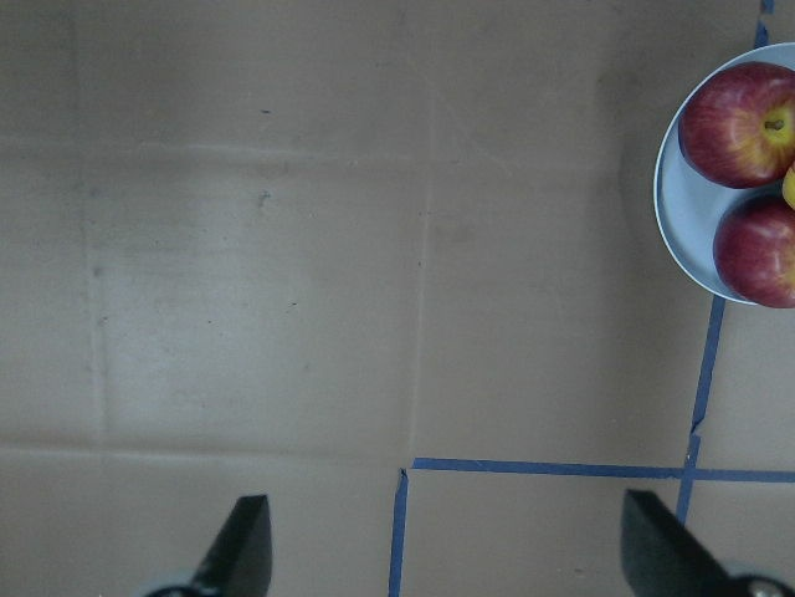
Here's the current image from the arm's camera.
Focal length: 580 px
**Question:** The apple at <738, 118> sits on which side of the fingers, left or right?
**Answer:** I'd say right.

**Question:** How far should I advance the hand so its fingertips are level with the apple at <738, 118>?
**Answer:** About 21 cm along the axis.

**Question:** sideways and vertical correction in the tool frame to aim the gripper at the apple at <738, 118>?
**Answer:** Go 19 cm to the right and 15 cm up.

